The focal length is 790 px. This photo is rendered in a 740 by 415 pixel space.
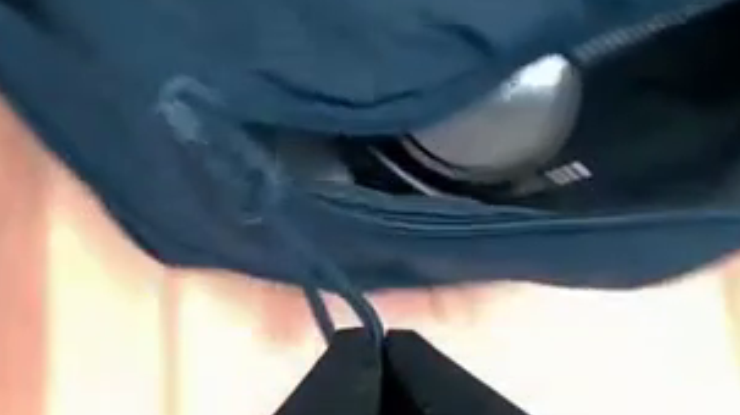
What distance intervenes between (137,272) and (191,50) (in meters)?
0.090

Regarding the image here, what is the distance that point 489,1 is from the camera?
0.751 ft

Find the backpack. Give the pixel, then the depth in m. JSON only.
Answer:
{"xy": [514, 10], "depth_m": 0.230}

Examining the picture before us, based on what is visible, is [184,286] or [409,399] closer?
[409,399]

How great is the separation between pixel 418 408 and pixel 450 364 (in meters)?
0.011

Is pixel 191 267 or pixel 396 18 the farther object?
pixel 191 267

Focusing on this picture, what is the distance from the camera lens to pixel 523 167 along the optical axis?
26.0 cm

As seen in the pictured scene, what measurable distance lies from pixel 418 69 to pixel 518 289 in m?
0.105

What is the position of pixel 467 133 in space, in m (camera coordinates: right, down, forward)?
(0.030, -0.023, 0.256)

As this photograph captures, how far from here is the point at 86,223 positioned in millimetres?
273

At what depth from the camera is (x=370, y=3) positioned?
0.224 m

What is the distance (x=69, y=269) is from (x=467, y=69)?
15.1cm

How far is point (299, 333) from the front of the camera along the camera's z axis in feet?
0.909

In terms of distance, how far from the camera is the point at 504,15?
0.229 m

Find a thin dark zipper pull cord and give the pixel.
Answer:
[340,308]

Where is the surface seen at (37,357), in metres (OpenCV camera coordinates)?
(-0.113, 0.051, 0.261)

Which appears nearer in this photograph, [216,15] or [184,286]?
[216,15]

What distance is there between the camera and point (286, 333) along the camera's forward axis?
0.907 ft

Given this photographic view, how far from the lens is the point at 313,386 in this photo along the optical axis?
0.275 ft
